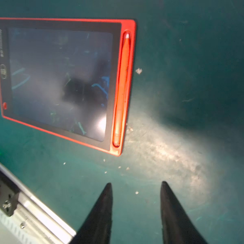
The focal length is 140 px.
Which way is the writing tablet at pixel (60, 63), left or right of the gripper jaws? Left.
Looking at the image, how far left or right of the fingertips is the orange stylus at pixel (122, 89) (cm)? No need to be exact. 2 cm left.
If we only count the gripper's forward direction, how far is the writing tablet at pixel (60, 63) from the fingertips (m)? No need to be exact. 0.13 m.
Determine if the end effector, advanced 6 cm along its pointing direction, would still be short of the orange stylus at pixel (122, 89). Yes.
